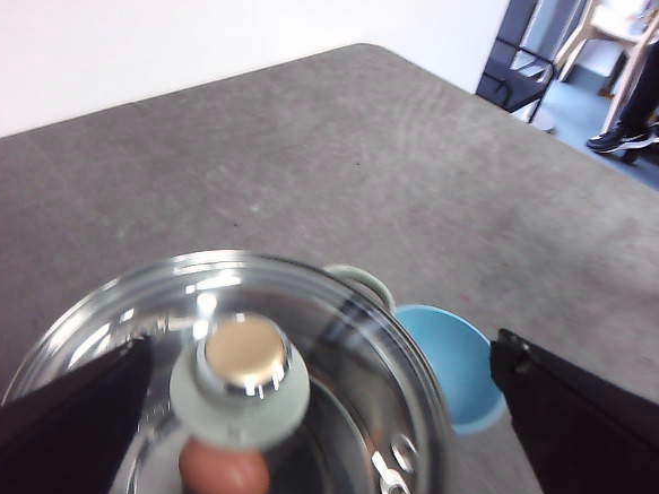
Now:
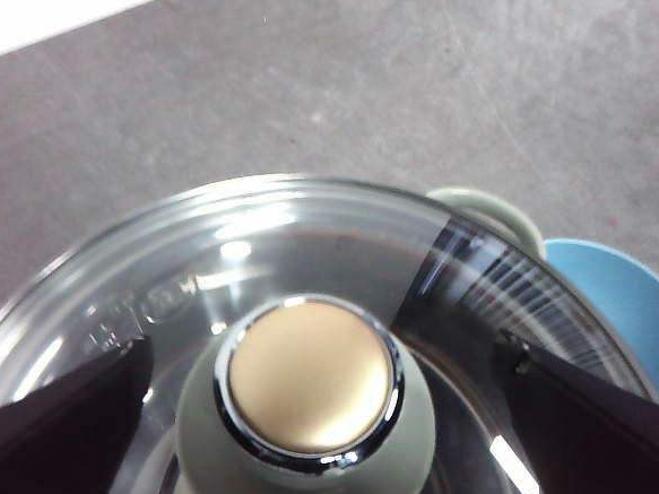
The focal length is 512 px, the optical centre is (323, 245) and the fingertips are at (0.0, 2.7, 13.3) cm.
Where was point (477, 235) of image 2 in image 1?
[352, 296]
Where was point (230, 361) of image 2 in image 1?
[205, 344]
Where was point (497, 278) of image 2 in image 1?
[360, 322]
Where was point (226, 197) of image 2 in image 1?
[193, 264]
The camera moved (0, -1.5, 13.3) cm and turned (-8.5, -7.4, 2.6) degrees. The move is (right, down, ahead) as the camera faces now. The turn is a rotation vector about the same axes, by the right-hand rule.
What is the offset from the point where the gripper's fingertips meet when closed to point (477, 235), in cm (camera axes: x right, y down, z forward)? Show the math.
Same point in image 1: (352, 296)
Lens distortion: small
Corrected for the turn = (352, 296) rotated by (8.5, 7.4, -2.6) degrees = (420, 217)
Disparity in x = 420 − 477 = -57 px
Pixels from centre = 420 − 323 = 97 px
Depth = (focal length × move right − pixels from centre × move ahead) / disparity = (512 × 0 − 97 × 13.3) / (-57) = (0 − 1290.1) / (-57) = -1290.1 / (-57) = 22.6 cm
Right of the camera = (x − centre x) × depth / focal length = (477 − 323) × 22.6 / 512 = 6.8 cm
Down from the camera = (y − centre y) × depth / focal length = (235 − 245) × 22.6 / 512 = -0.4 cm
Offset = (right, down, depth) − fingertips = (6.8, -0.4, 22.6) − (0.0, 2.7, 13.3) = (6.8, -3.1, 9.3) cm
Would closing now pinch that exact spot? no
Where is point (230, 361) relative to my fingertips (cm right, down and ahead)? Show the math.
Same point in image 1: (205, 344)
Lens distortion: small
Corrected for the turn = (205, 344) rotated by (8.5, 7.4, -2.6) degrees = (277, 269)
Disparity in y = 269 − 361 = -92 px
Pixels from centre = 269 − 245 = 24 px
Depth = (focal length × move down − pixels from centre × move ahead) / disparity = (512 × (-1.5) − 24 × 13.3) / (-92) = (-768 − 319.2) / (-92) = -1087.2 / (-92) = 11.8 cm
Right of the camera = (x − centre x) × depth / focal length = (230 − 323) × 11.8 / 512 = -2.1 cm
Down from the camera = (y − centre y) × depth / focal length = (361 − 245) × 11.8 / 512 = 2.7 cm
Offset = (right, down, depth) − fingertips = (-2.1, 2.7, 11.8) − (0.0, 2.7, 13.3) = (-2.1, 0.0, -1.5) cm
Would closing now pinch that exact spot? maybe
